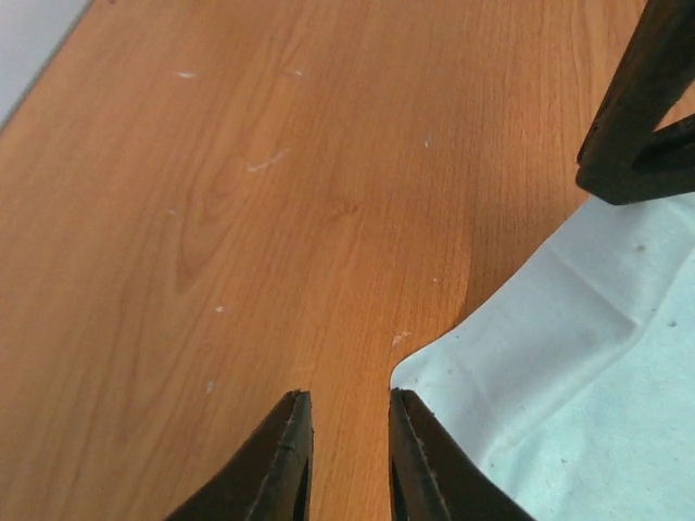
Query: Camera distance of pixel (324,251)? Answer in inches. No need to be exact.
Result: About 8in.
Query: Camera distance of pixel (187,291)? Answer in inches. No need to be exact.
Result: About 8in.
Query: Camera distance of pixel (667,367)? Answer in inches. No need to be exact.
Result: About 6in.
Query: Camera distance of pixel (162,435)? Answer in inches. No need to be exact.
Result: About 7in.
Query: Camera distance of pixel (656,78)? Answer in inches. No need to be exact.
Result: About 3in.
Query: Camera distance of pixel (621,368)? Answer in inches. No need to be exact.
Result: About 6in.
